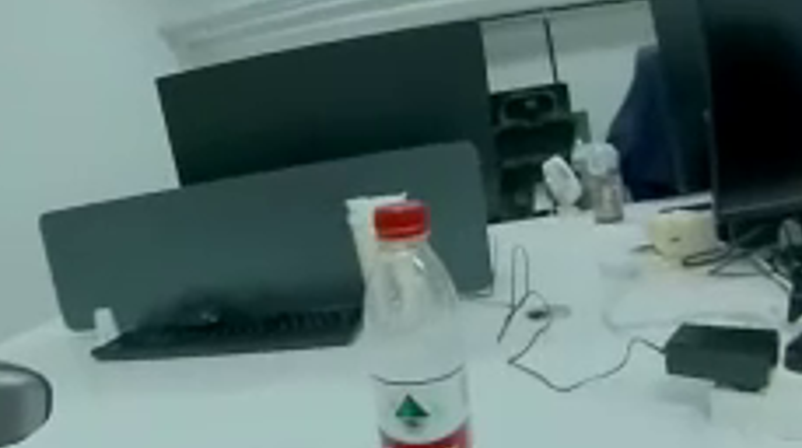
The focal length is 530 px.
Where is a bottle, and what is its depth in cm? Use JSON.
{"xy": [411, 334], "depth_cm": 30.3}
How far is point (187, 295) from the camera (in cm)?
88.9
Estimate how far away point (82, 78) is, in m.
2.404
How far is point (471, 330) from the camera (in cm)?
71.0
